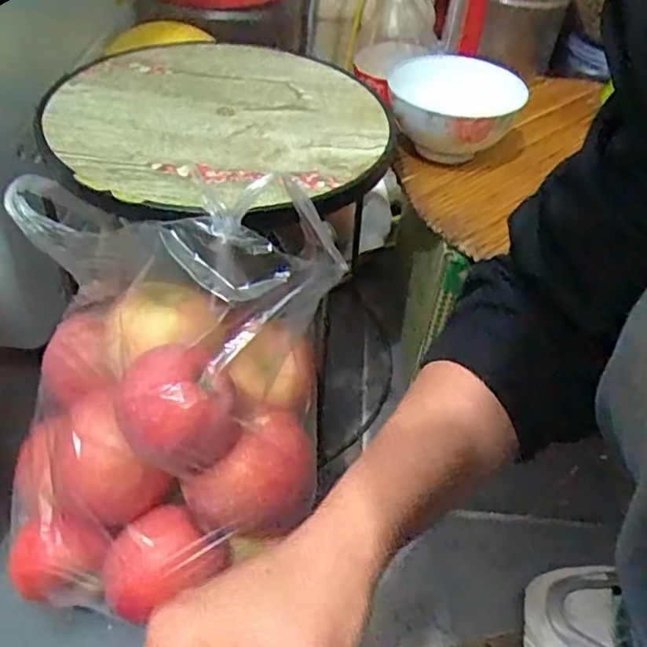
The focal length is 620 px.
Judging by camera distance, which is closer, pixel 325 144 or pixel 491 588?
pixel 325 144

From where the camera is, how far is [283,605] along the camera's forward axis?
228 mm

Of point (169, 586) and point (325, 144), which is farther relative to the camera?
point (325, 144)

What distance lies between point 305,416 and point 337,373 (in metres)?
0.238

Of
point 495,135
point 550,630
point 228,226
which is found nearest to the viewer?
point 228,226

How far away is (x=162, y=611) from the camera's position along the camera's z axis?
223mm

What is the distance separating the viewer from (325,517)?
0.840ft

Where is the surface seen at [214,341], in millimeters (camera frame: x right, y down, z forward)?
(-68, 11, 390)

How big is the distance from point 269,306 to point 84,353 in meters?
0.173

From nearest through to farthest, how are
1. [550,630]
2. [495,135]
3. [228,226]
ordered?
[228,226], [550,630], [495,135]

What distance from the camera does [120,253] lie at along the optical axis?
1.372ft

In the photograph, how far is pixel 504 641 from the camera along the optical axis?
1.690ft

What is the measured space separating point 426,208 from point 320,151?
0.107 metres

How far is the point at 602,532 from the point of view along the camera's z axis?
58.1 cm

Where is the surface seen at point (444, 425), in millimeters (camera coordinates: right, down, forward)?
(56, 47, 289)

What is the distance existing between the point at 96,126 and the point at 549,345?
1.186 ft

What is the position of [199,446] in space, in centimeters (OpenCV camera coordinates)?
(-7.9, 7.8, 39.6)

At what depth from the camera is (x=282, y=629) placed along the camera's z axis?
0.728ft

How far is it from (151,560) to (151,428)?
0.100 m

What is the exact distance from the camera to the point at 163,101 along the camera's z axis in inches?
20.02

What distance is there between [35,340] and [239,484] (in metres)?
0.336

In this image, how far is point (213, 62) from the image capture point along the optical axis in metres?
0.572

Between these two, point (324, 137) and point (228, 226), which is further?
point (324, 137)
